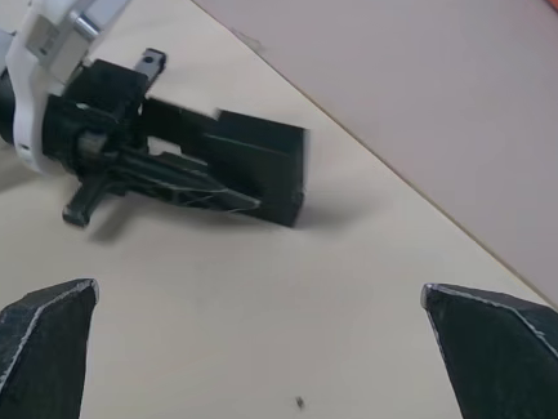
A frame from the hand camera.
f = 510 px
Camera-to-point (513, 348) range? Reply in plain English. Answer: Looks like 0.078 m.
Can you see whether point (246, 81) or point (85, 79) is farther from the camera? Reply in plain English. Answer: I'd go with point (246, 81).
What's the depth of point (144, 105) in this frame? Reply in plain English. Answer: I'd say 0.256 m.
In this image, is point (101, 203) over 0.12 m away from the camera? (yes/no) Answer: yes
Estimate depth: point (116, 273). Reply in plain English. Answer: 0.231 m, roughly.
Give the depth of point (214, 284) relative to the camera. Reply in plain English. Answer: Depth: 0.232 m.
